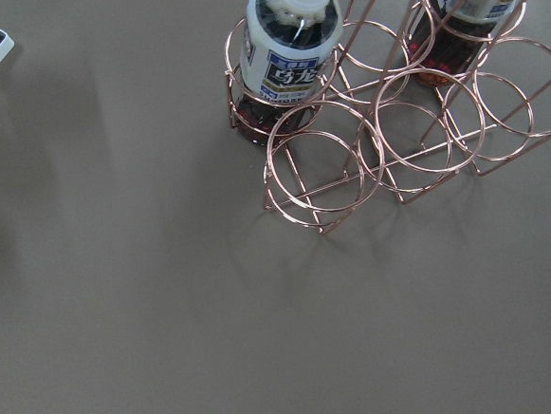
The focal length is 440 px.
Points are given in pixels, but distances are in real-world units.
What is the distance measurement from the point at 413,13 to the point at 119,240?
0.39 meters

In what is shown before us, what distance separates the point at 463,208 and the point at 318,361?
20.9 cm

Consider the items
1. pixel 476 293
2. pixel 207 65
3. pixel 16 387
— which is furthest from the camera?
pixel 207 65

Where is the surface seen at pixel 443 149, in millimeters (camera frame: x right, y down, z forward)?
(174, -59, 456)

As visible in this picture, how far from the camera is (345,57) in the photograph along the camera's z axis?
464 mm

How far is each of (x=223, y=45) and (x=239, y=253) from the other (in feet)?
0.72

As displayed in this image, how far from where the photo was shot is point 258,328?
402 mm

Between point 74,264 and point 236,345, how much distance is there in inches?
6.50

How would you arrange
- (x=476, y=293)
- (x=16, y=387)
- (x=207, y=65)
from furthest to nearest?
(x=207, y=65)
(x=476, y=293)
(x=16, y=387)

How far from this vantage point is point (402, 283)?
1.380ft

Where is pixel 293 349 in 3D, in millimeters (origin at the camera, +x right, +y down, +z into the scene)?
(16, 130, 400)

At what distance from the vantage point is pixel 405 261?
16.76 inches

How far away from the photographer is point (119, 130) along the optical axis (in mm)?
435

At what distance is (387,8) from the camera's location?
19.28 inches

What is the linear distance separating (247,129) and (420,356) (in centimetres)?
26.4

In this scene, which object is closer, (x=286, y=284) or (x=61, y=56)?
(x=286, y=284)

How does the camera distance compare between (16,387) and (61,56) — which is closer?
(16,387)

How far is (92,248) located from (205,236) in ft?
0.34

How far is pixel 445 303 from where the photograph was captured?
41.9 cm

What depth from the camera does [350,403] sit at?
39.2cm

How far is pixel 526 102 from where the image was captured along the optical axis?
1.527 ft

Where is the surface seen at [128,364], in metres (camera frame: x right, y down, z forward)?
(-0.129, 0.138, 0.387)

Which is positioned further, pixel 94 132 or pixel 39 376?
pixel 94 132
